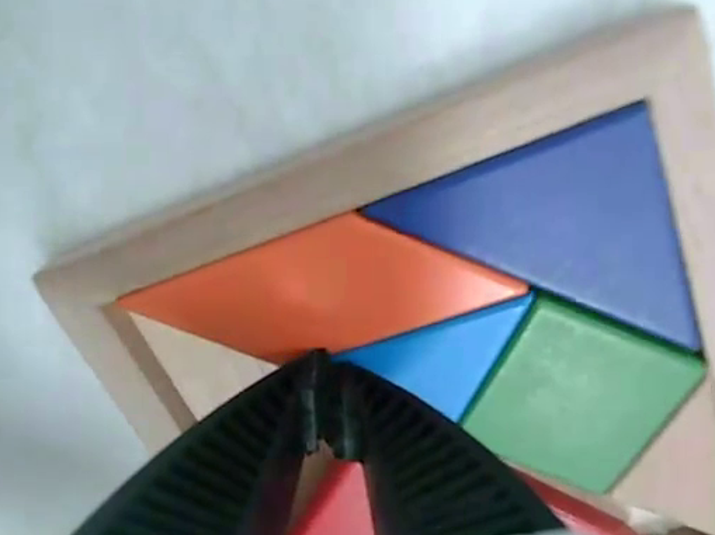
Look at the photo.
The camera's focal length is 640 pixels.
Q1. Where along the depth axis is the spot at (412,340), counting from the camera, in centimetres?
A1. It's about 12.7 centimetres away.

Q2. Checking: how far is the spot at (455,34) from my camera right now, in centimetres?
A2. Looks like 10.4 centimetres.

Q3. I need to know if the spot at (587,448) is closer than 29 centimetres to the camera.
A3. Yep

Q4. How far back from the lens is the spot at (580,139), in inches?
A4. About 4.2 inches from the camera.

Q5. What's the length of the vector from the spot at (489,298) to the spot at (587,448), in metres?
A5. The distance is about 0.042 metres.

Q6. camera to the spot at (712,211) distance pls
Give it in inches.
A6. It's roughly 4.4 inches from the lens.

